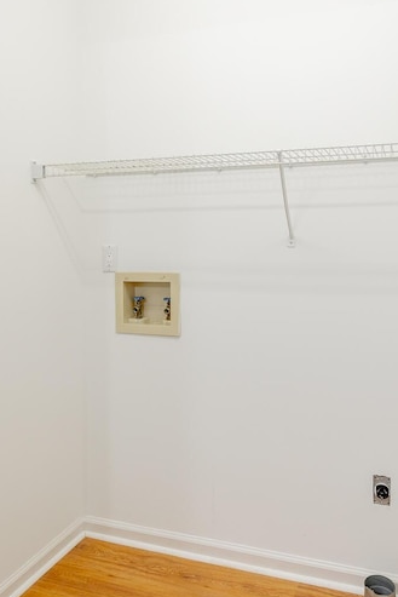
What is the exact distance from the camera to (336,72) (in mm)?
1946

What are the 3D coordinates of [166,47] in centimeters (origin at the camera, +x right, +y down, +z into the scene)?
(-14, -107, 219)

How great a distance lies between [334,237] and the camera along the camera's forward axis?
79.3 inches

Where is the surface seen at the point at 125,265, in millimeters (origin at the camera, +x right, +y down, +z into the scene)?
(-317, -153, 2372)

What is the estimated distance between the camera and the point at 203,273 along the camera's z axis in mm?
2224

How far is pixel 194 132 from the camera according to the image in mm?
2182

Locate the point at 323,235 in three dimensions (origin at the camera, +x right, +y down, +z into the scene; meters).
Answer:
(0.48, -0.25, 2.03)

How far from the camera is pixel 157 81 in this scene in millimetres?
2221

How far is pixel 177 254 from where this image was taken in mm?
2261

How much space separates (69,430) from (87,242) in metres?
0.82

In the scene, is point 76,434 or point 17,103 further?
point 76,434

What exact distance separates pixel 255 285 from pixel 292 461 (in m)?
0.71

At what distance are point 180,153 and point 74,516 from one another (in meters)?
1.65

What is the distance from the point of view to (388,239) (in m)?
1.94

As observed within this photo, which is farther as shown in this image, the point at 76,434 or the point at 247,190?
the point at 76,434

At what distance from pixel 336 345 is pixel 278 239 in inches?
18.3

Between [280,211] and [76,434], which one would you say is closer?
[280,211]

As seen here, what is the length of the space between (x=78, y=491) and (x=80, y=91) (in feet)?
5.84

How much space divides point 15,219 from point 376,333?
4.64ft

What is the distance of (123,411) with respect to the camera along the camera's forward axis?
2.45 metres

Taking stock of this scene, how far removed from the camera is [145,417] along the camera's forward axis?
2404 millimetres
